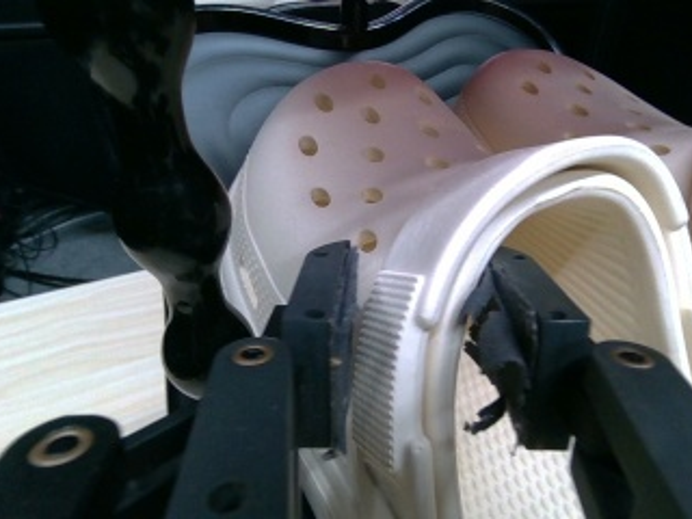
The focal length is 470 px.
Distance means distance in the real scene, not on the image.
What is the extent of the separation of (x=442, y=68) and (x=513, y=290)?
0.824ft

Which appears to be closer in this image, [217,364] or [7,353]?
[217,364]

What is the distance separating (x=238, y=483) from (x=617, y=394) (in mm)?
50

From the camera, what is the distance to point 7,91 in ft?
4.846

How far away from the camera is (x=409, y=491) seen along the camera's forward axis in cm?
8.5

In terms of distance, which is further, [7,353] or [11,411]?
[7,353]

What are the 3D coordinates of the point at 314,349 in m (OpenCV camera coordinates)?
(-0.005, 0.014, 0.076)

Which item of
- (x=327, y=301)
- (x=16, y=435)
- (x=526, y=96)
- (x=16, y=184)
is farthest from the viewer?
(x=16, y=184)

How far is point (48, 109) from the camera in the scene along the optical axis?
4.807 feet

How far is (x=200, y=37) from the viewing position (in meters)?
0.256

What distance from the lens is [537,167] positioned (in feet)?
0.290

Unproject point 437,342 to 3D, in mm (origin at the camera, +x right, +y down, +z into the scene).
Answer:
(16, 15, 82)

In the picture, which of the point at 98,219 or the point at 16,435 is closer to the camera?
the point at 16,435

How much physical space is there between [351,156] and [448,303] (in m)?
0.088

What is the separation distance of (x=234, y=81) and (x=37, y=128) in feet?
5.216

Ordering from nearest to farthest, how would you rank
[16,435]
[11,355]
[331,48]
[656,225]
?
[656,225]
[331,48]
[16,435]
[11,355]

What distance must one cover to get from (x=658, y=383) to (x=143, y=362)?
0.361 metres

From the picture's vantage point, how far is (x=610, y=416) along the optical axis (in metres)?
0.061

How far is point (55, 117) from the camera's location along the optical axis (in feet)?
4.837

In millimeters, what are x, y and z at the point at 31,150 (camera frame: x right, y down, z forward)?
(-1023, -357, 1594)

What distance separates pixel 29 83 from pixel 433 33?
60.91 inches

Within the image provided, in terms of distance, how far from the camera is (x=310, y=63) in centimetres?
26.9

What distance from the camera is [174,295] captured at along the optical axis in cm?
6.9
